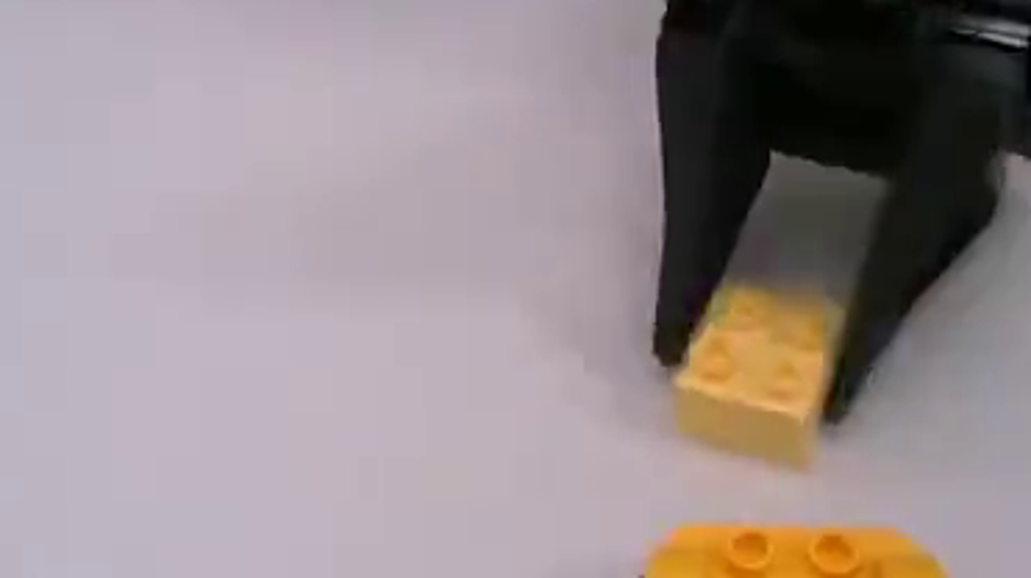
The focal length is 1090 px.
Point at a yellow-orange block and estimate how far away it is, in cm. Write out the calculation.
Location: (751, 384)
Opposite edges: (736, 447), (774, 296)
Span in the image = √((774 - 736)² + (447 - 296)²) = 156 px
True span ≈ 3.9 cm
Depth = focal length × true span / span in the image = 1090 × 3.9 / 156 = 27.2 cm
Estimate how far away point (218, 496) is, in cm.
25.9
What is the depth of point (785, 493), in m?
0.249
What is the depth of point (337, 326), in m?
0.299
